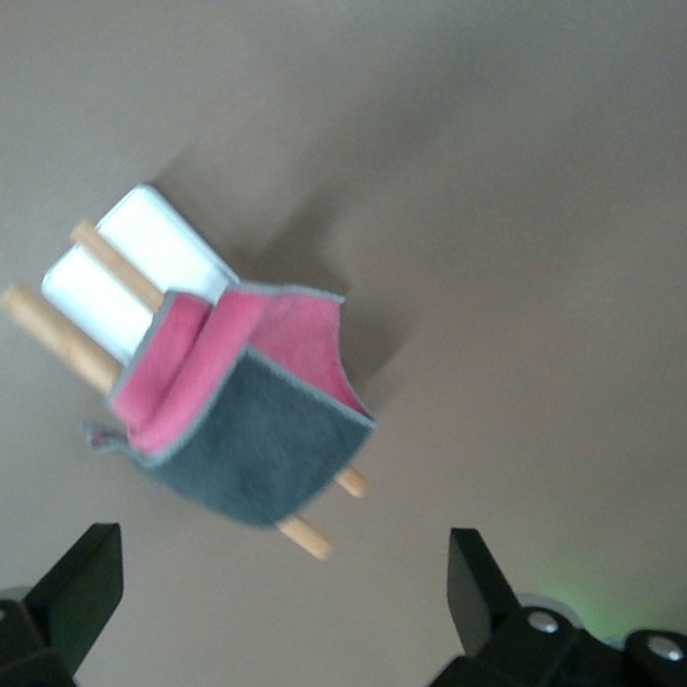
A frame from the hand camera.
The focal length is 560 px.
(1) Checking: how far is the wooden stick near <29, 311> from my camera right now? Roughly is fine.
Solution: 28 cm
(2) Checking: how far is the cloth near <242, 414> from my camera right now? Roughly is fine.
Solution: 32 cm
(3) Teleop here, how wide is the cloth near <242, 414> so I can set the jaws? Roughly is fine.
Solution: 14 cm
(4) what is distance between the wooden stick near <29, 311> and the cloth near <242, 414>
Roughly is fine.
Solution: 12 cm
